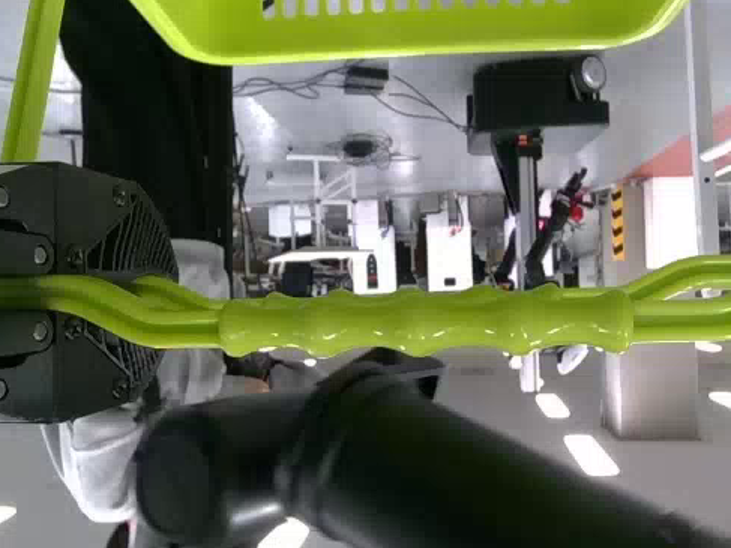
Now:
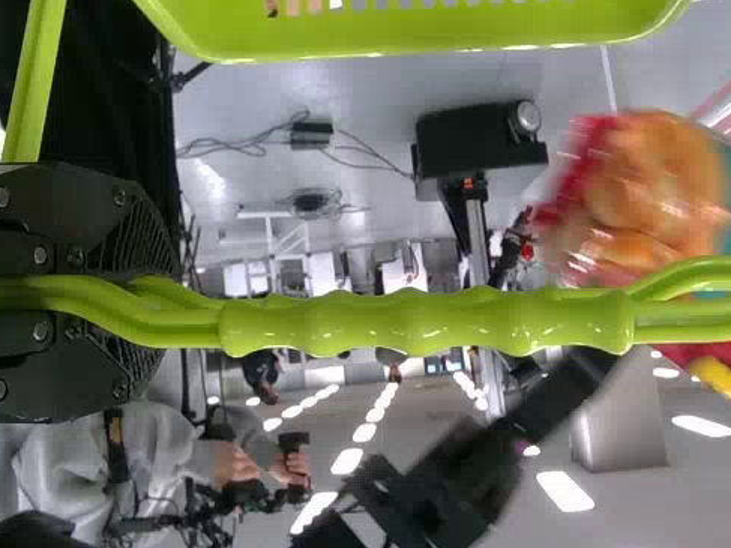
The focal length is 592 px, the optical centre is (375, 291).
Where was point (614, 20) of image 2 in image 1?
moved
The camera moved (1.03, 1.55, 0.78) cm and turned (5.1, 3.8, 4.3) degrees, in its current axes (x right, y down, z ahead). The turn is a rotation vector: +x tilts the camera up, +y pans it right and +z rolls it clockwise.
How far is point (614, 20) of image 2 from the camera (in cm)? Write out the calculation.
Match in image 1: it moved, so can't triangulate
Depth ≈ 30.2 cm
